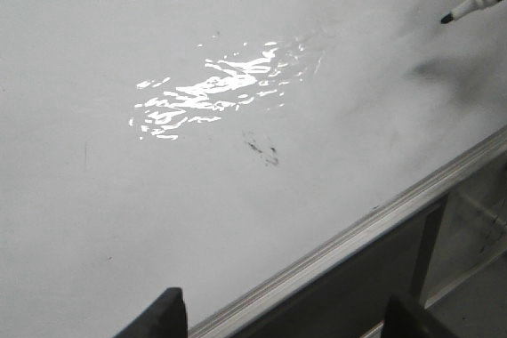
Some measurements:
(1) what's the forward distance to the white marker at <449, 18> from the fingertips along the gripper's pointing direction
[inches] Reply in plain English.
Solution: About 7.9 in, forward only.
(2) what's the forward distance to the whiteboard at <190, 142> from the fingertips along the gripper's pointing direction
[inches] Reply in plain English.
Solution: About 6.3 in, forward only.
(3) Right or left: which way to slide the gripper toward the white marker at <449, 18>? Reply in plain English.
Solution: Confirmed: right.
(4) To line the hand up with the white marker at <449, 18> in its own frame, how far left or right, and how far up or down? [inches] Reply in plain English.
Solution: The alignment correction needed for the white marker at <449, 18> in the gripper's frame is 4.2 in to the right and 3.1 in up.
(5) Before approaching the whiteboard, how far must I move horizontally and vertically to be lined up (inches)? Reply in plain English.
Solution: 2.1 in to the left and 0.4 in up, roughly.
